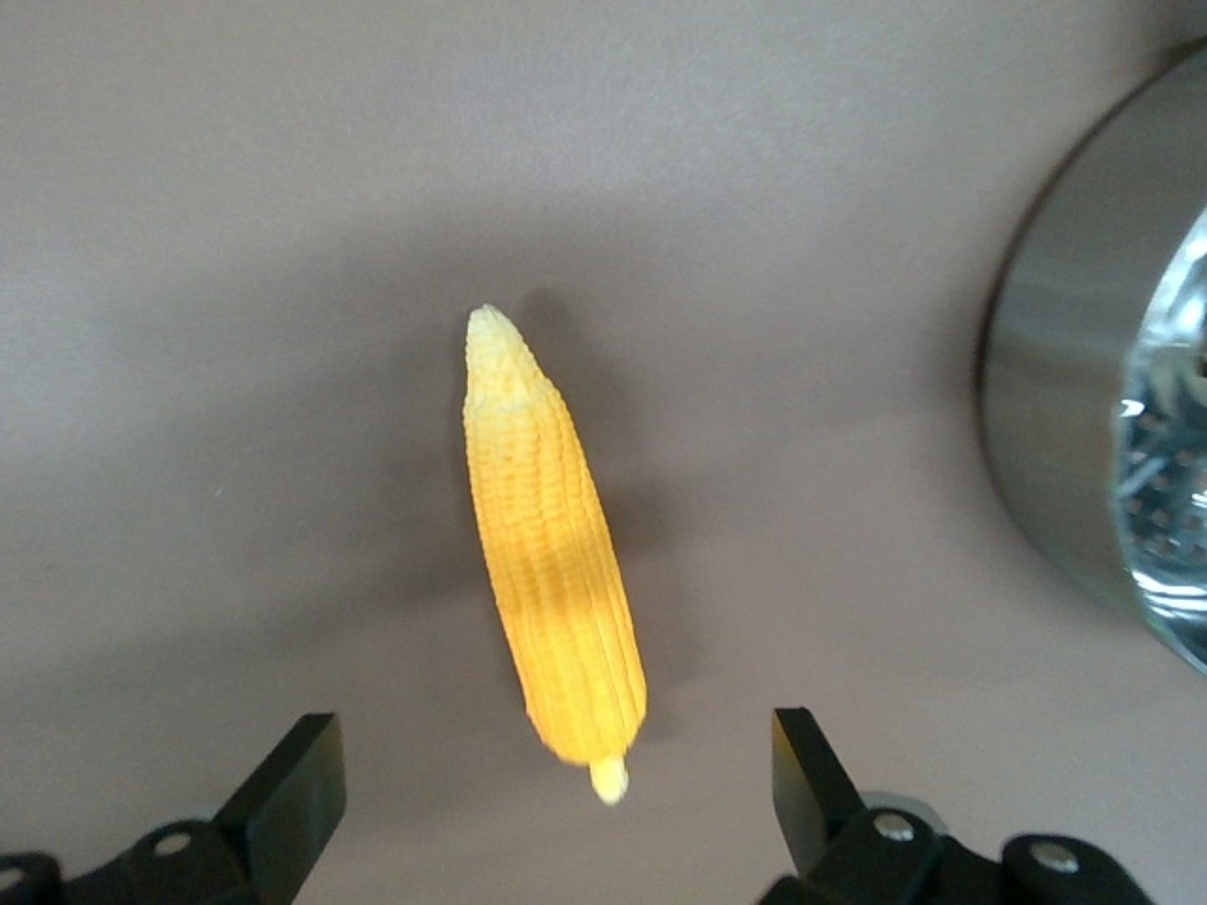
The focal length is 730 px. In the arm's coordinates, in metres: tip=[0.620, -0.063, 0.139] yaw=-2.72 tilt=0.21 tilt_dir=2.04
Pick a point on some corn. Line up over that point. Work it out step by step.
Corn: pixel (547, 545)
Spot straight below the gripper: (571, 527)
Offset right in the picture ~ -0.009 m
Offset up in the picture ~ -0.006 m
Picture right, in the arm's axes = (cos(yaw), sin(yaw)) = (cos(-2.72), sin(-2.72)) = (-0.912, -0.409)
Picture up, in the arm's axes = (-sin(yaw), cos(yaw)) = (0.409, -0.912)
Move = offset right * picture right + offset up * picture up = -0.009 * (-0.912, -0.409) + (-0.006) * (0.409, -0.912) = (0.006, 0.009) m
Goal = tip + move = (0.620, -0.063) + (0.006, 0.009) = (0.626, -0.054) m
Length of the move = sqrt(0.006**2 + 0.009**2) = 0.011 m
Already lined up (within 0.02 m)? 0.011 < 0.02, so yes
